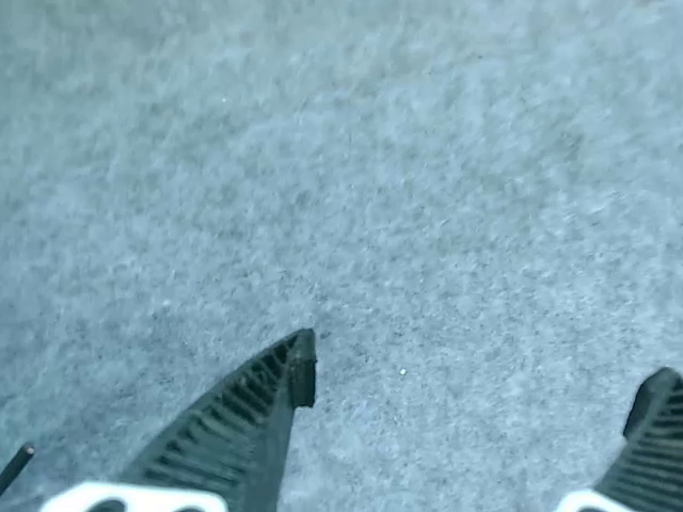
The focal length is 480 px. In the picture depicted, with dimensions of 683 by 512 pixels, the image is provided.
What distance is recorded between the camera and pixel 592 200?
0.667 feet

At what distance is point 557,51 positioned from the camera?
218 mm

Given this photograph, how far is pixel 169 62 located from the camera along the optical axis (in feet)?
0.66

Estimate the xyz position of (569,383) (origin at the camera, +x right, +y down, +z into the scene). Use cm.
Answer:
(8.3, 4.9, 18.6)

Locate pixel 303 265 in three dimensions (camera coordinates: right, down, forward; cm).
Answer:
(-1.9, 0.3, 18.8)

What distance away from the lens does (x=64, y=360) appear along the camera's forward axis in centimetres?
17.4

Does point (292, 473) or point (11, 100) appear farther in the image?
point (11, 100)

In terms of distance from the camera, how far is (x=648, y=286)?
19.7 centimetres

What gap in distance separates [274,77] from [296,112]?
0.02m

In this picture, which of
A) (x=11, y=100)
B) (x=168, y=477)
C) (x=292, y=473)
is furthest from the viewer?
(x=11, y=100)

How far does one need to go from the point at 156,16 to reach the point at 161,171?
0.232 ft

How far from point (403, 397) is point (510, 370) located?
4.3cm

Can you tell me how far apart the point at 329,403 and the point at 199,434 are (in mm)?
93

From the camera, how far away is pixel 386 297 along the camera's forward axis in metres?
0.19

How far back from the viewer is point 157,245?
18.5 centimetres

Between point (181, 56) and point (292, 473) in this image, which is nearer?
point (292, 473)

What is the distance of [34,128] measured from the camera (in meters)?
0.19

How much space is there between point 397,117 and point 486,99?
4.0 centimetres

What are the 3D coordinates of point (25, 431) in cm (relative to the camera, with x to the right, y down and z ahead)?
(-11.4, 6.1, 16.7)

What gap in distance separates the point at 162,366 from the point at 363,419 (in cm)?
7.6

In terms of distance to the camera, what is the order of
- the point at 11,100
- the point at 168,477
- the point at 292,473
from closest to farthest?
the point at 168,477 → the point at 292,473 → the point at 11,100

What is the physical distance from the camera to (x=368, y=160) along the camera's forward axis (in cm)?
19.9

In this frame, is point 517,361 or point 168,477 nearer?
point 168,477
